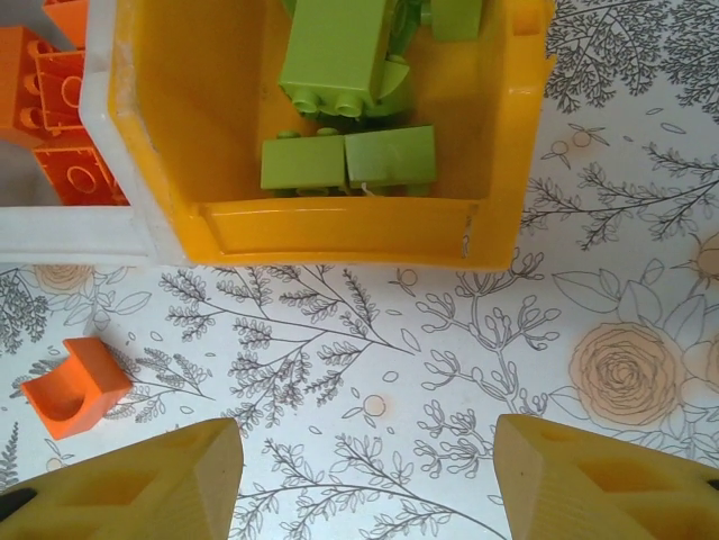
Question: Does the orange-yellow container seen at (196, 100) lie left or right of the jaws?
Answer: Left

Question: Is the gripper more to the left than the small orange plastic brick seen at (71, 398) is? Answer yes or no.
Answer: No

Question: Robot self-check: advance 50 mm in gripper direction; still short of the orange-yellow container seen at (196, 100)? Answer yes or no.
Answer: Yes

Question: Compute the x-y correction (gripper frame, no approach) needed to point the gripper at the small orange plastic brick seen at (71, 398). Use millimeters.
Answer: 134 mm left / 66 mm down

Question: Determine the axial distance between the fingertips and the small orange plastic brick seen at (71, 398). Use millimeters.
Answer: 87 mm

